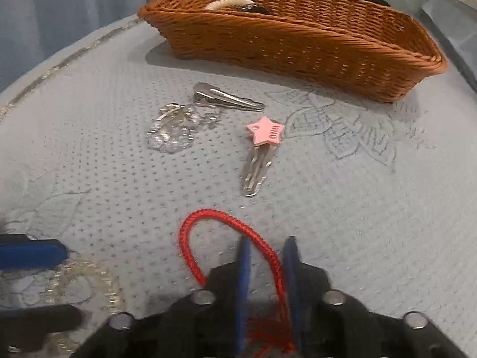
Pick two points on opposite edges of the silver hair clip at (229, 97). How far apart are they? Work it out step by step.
Actual size: about 4.8 cm
Edge pixels: (193, 92), (255, 101)
Size in pixels = sqrt((255 - 193)^2 + (101 - 92)^2) = 63 px
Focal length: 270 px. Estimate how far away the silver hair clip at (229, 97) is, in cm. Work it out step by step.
Depth = focal length * actual size / size in pixels = 270 * 4.8 / 63 = 20.6 cm
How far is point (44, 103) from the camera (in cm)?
20.1
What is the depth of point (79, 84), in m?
0.22
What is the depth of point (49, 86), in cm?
22.6
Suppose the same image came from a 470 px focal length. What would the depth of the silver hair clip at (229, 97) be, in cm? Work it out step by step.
Depth = focal length * actual size / size in pixels = 470 * 4.8 / 63 = 35.8 cm
